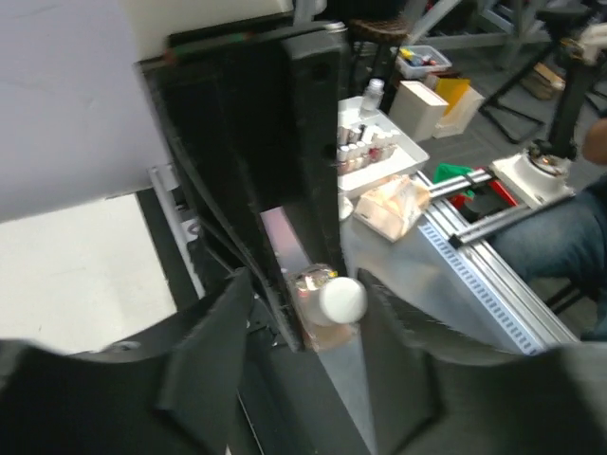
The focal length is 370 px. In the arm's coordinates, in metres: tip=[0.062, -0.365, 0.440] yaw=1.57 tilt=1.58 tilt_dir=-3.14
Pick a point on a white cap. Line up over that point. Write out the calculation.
White cap: pixel (342, 302)
Spot straight below the gripper: (297, 289)
Error right in the picture ≈ 0.012 m
Error up in the picture ≈ -0.020 m
Picture right, in the arm's axes = (cos(yaw), sin(yaw)) = (cos(1.57), sin(1.57)) = (0.001, 1.000)
Picture up, in the arm's axes = (-sin(yaw), cos(yaw)) = (-1.000, 0.001)
Move = error right * picture right + error up * picture up = 0.012 * (0.001, 1.000) + (-0.020) * (-1.000, 0.001) = (0.020, 0.012) m
Goal = tip + move = (0.062, -0.365) + (0.020, 0.012) = (0.082, -0.353) m
Length of the move = sqrt(0.020^2 + 0.012^2) = 0.023 m
Lined up to begin with (within 0.02 m)? 0.023 >= 0.02, so no
